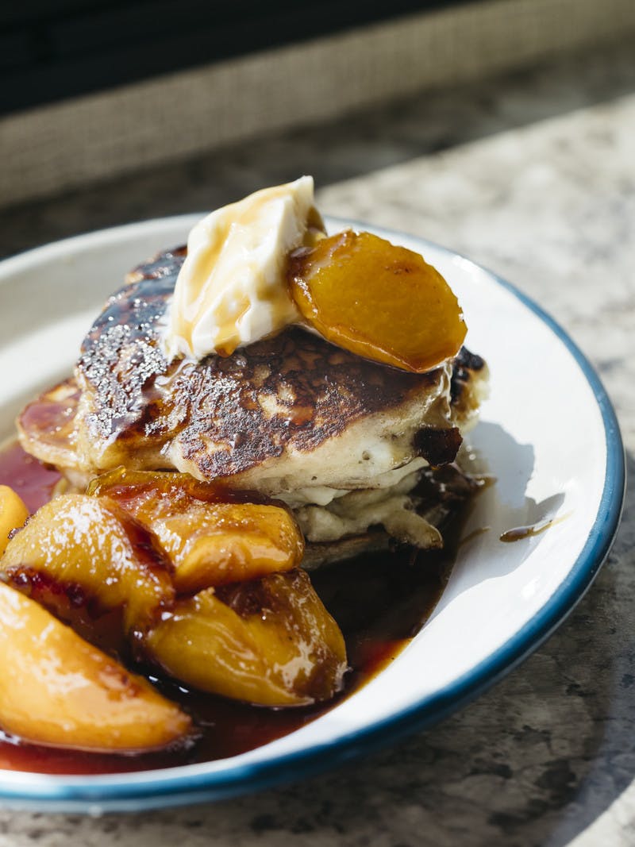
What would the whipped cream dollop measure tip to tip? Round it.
The span of the whipped cream dollop along its longest direction is 6 centimetres.
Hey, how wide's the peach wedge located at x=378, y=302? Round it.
To grasp the peach wedge located at x=378, y=302, the gripper must open about 3 centimetres.
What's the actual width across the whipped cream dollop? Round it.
The real width of the whipped cream dollop is roughly 3 centimetres.
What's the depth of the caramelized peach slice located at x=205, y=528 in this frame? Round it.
The distance from the camera to the caramelized peach slice located at x=205, y=528 is 34 centimetres.
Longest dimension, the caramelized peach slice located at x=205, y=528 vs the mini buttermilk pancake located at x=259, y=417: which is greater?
The larger object between the caramelized peach slice located at x=205, y=528 and the mini buttermilk pancake located at x=259, y=417 turns out to be the mini buttermilk pancake.
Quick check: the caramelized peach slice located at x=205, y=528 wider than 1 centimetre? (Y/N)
Y
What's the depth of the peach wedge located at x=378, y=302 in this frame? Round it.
Judging by eye, the peach wedge located at x=378, y=302 is 36 centimetres from the camera.
